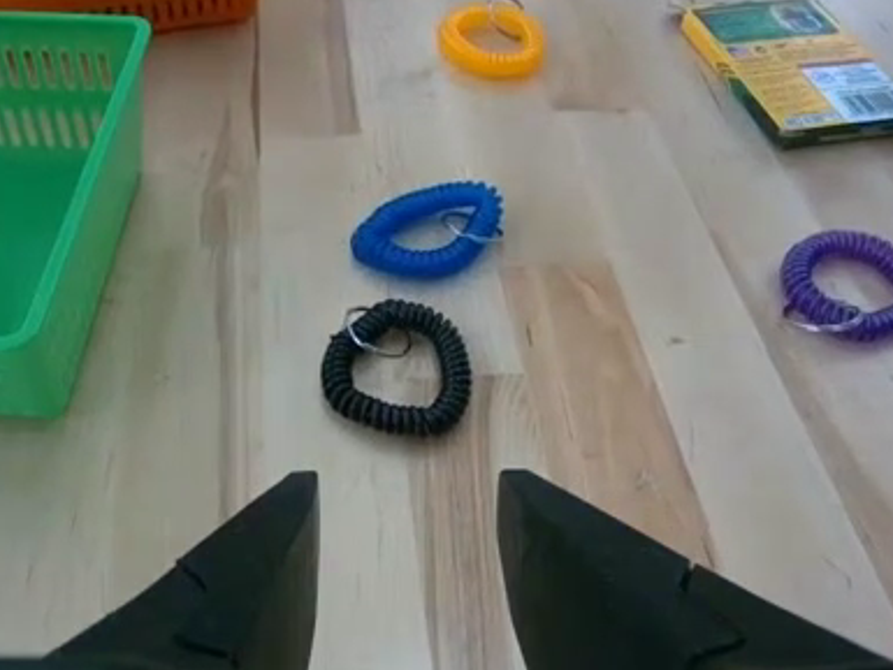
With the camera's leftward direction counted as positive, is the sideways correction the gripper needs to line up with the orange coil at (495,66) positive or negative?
negative
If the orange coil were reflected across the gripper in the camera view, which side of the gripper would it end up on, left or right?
left
